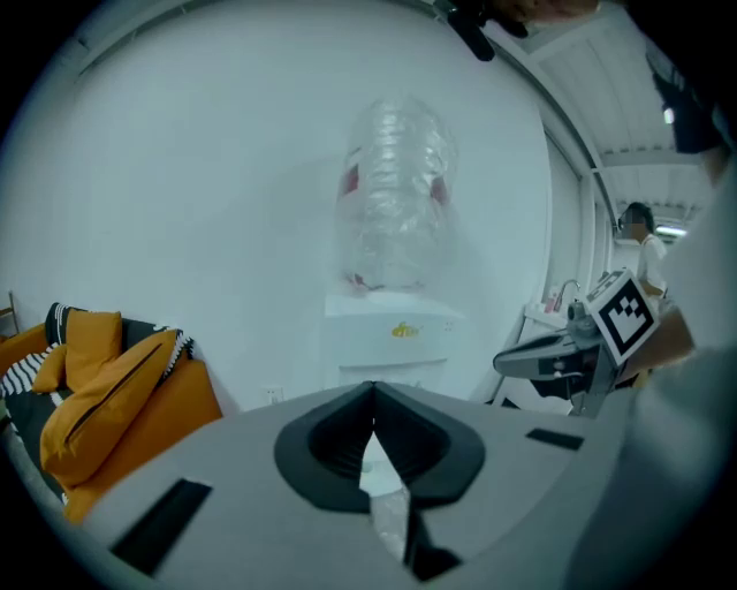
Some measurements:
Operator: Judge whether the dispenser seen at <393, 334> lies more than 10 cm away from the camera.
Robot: yes
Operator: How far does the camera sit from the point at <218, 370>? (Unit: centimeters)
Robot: In this image, the depth of the point at <218, 370> is roughly 51.6 cm.
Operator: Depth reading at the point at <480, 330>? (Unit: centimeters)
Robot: The range from the camera to the point at <480, 330> is 76.7 cm.
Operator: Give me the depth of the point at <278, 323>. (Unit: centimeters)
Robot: The distance between the lens and the point at <278, 323> is 53.8 cm.
